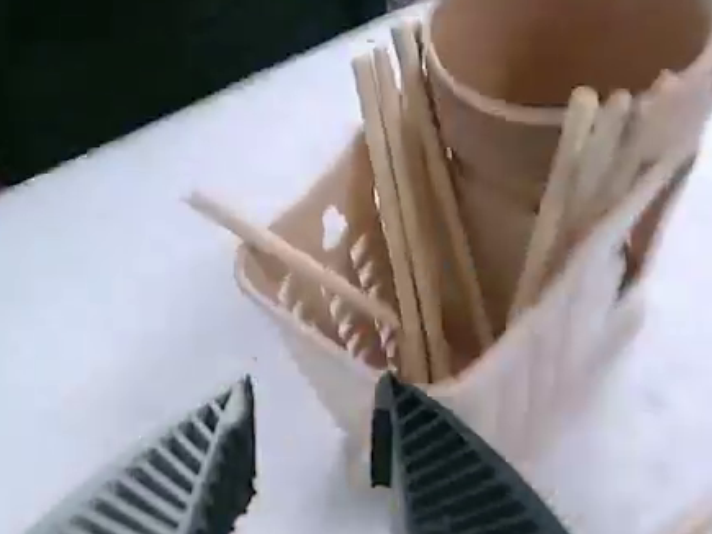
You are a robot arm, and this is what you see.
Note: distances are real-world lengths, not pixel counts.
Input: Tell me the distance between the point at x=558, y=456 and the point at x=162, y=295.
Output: About 18.1 cm
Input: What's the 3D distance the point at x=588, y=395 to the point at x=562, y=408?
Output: About 1.1 cm
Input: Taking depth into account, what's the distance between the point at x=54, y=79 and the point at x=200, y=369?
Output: About 33.9 cm
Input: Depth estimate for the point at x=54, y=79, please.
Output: About 55.1 cm
